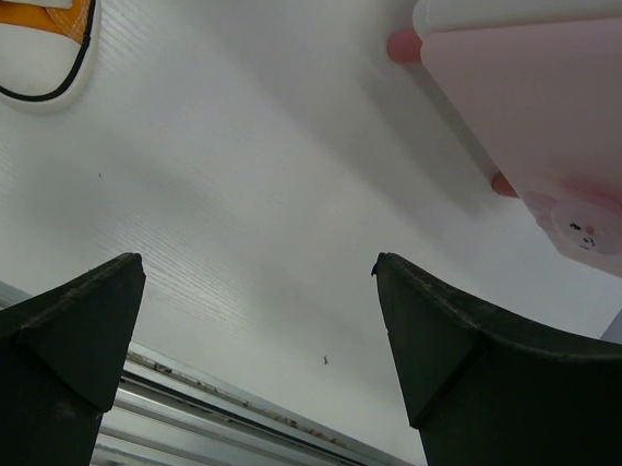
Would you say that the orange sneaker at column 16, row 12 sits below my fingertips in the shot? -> no
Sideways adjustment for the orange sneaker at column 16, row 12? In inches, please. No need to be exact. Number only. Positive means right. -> -5
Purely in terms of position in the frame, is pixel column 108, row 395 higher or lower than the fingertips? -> lower
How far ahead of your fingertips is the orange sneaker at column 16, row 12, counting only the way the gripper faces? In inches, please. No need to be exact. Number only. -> 6
